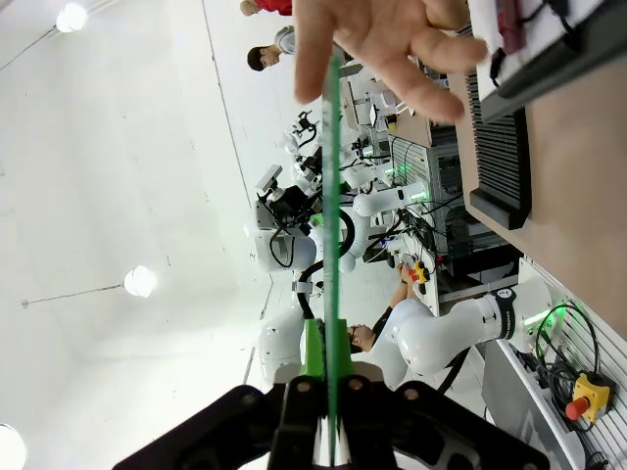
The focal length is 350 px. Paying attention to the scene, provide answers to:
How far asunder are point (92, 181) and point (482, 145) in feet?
16.570

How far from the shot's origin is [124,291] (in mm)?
4806

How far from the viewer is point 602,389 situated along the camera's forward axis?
18.59 inches

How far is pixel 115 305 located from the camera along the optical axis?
15.005ft

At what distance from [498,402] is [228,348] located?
3.278 metres

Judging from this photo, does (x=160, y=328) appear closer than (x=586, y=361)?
No

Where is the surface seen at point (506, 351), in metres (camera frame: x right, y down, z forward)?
(0.567, 0.324, 0.902)

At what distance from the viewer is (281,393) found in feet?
0.342

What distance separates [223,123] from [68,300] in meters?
3.039

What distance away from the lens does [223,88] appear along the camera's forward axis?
395.3 cm

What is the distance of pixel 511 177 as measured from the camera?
1.773 feet

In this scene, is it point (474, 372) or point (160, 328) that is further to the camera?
point (160, 328)

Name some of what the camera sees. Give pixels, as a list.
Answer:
- PCB [332,187]

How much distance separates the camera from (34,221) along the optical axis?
3.299 m

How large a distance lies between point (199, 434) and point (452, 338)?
2.405ft

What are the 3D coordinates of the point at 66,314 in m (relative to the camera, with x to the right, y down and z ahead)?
(-3.149, 0.932, 3.629)

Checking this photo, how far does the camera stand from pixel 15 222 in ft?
9.841

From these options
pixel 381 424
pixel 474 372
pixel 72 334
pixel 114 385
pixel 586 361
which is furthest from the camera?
pixel 72 334
